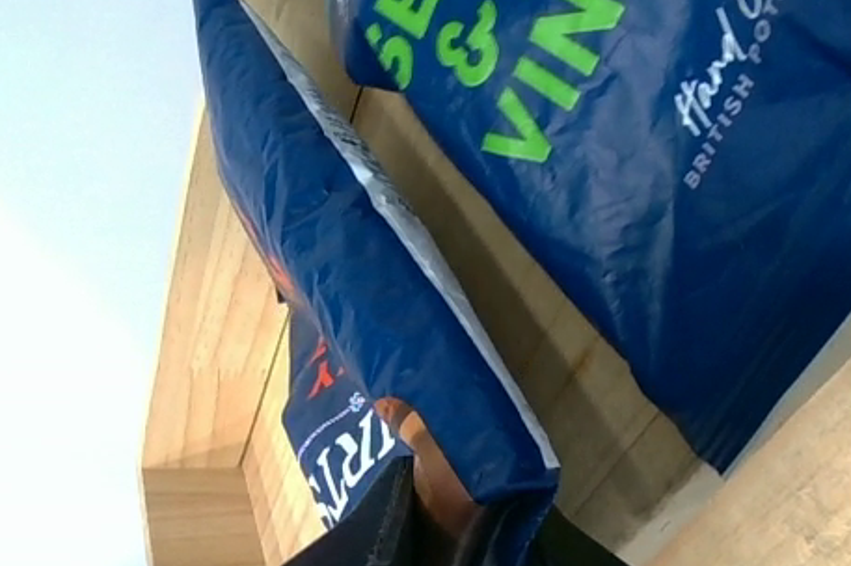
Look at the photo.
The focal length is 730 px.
remaining TCP advance to the blue bag at pixel column 712, row 121	1.6 cm
left or right from the fingertips to the blue bag at pixel column 712, row 121	right
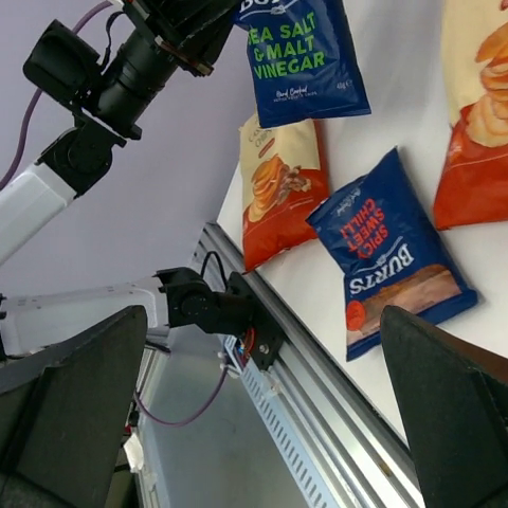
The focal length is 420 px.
remaining TCP advance to the blue bag at pixel column 301, row 47	31.2 cm
left or right from the fingertips to the blue bag at pixel column 301, row 47	right
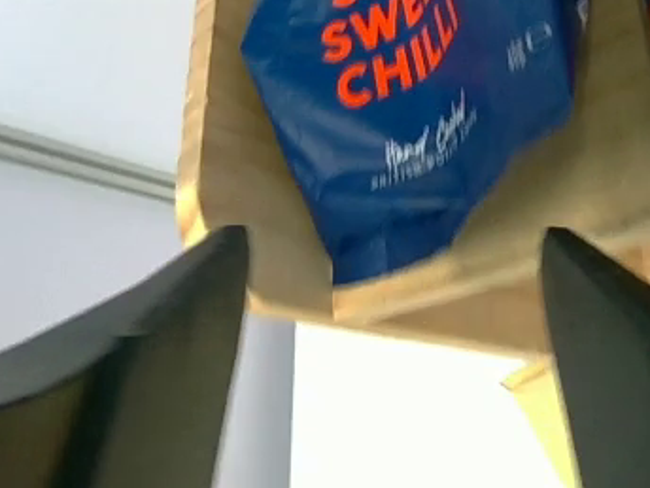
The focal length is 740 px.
remaining TCP advance to the bag at pixel column 420, row 17	6.6 cm
